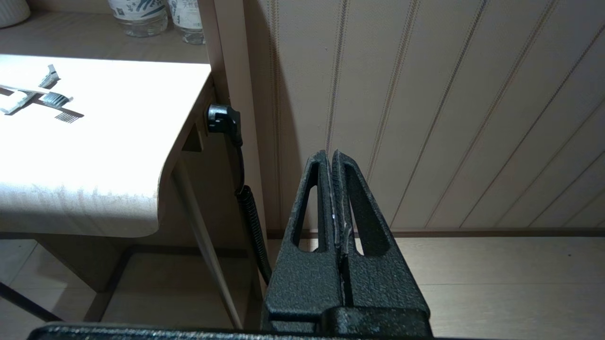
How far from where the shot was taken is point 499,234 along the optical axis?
3.469ft

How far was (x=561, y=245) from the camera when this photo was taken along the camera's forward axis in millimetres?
980

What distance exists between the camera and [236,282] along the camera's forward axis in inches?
40.50

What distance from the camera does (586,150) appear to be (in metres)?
0.777

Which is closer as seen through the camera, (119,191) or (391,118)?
(119,191)

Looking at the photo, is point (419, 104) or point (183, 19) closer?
point (183, 19)

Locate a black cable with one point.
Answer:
(248,208)

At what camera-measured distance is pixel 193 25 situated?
1.629ft

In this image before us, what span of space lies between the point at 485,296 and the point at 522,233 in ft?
1.080

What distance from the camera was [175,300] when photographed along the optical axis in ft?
3.204

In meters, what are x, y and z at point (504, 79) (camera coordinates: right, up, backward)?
(0.414, 0.178, -0.627)

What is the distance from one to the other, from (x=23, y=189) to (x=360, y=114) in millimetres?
587

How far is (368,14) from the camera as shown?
53.2cm

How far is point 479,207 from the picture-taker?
3.193 ft

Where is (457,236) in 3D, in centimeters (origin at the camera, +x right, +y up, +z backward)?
(53.2, -24.4, -105.0)

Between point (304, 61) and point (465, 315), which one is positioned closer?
point (304, 61)

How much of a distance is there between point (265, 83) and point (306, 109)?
0.350 feet

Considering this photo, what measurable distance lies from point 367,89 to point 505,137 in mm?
388
